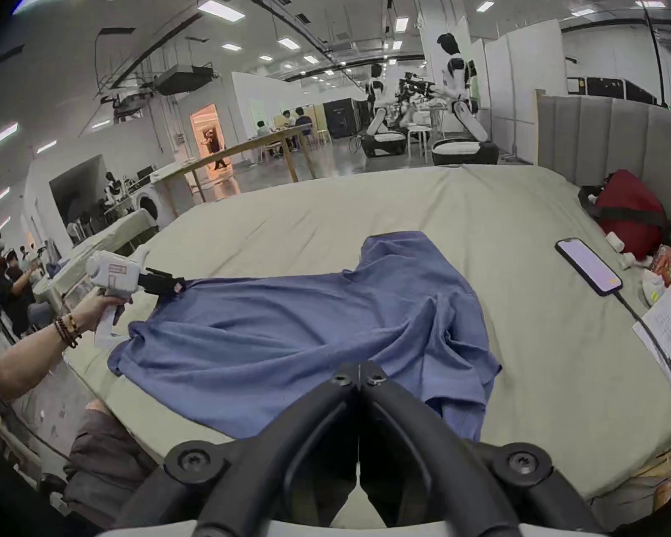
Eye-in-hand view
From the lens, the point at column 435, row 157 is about 2.20 m away.
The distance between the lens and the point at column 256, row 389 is 0.26 m.
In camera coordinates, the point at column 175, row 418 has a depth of 0.24 m.
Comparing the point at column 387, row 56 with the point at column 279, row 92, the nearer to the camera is the point at column 387, row 56.
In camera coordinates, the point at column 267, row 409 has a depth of 0.24 m.
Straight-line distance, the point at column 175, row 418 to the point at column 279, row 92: 9.60 m.
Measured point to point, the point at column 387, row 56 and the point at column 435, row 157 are 6.86 m apart.
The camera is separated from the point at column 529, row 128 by 1.87 m.
